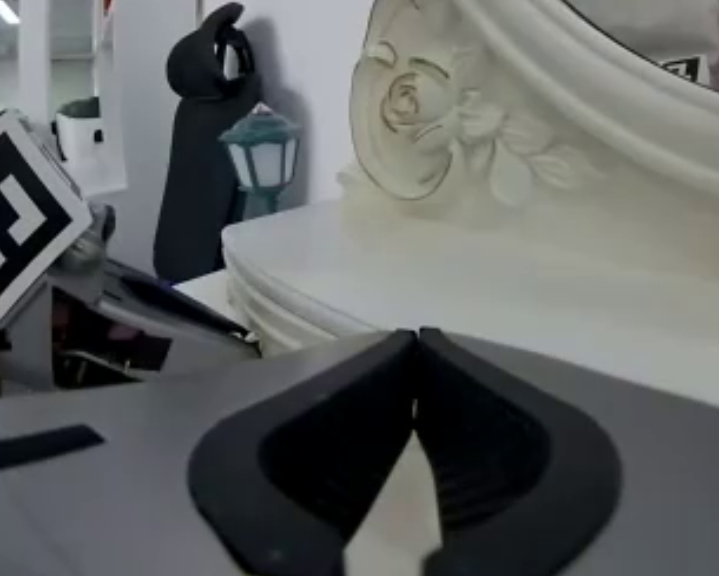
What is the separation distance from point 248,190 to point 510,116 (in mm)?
259

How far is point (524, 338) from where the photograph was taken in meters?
0.151

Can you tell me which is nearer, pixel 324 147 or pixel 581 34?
pixel 581 34

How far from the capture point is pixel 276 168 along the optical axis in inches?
13.07

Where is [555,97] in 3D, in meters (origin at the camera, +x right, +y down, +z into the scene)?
(0.108, -0.099, 0.156)

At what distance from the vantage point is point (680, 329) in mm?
132

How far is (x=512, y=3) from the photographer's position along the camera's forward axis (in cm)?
14.3

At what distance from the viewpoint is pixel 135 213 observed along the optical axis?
0.939 metres

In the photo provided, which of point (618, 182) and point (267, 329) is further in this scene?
point (267, 329)

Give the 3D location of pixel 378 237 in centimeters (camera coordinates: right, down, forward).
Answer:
(1.4, -3.7, 26.7)

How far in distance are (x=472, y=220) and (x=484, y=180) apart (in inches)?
1.32

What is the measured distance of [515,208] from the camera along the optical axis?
22.0 cm

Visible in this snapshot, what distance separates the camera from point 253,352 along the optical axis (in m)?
0.234

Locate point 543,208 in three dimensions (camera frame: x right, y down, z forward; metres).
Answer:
(0.117, -0.045, 0.205)

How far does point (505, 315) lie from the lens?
6.58 inches

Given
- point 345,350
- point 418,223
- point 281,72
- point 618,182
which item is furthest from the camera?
point 281,72

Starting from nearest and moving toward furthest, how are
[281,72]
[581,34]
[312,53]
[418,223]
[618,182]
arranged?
[581,34]
[618,182]
[418,223]
[312,53]
[281,72]

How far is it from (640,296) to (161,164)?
1.099 meters

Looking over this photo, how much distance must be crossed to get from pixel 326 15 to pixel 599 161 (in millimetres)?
447

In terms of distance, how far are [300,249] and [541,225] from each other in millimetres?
165

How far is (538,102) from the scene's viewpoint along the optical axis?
6.86 inches

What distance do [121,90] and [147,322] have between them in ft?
3.146

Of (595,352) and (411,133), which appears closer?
(595,352)
